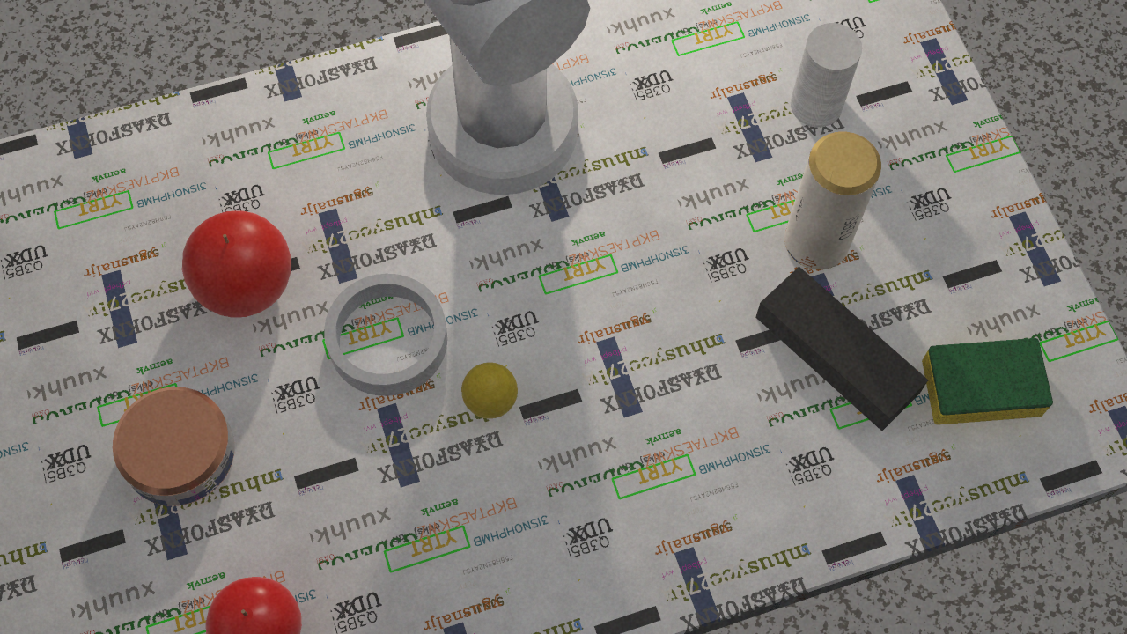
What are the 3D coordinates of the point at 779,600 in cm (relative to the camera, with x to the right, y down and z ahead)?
(15.9, 20.8, 109.8)

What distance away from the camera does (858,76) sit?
1.281 m

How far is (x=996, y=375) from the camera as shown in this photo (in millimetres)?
1140

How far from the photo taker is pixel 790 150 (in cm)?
125.1

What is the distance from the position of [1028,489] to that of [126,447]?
0.676 metres

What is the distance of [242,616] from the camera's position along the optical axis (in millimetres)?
1027

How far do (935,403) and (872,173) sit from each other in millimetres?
189

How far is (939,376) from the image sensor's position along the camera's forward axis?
113.9 cm

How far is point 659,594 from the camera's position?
1098 millimetres

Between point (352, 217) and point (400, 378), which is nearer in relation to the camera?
point (400, 378)

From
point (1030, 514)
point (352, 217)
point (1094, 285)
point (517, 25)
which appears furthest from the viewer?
point (1094, 285)

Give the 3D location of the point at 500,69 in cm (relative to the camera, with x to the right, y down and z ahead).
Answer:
(-4.5, -17.6, 106.4)

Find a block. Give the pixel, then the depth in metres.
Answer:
(841, 348), 1.147 metres

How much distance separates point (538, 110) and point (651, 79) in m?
0.136

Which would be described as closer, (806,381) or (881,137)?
(806,381)

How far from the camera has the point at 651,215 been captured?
4.018 feet

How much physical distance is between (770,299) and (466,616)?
0.336 meters

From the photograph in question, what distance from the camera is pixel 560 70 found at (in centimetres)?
128.0

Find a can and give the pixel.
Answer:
(831,199)
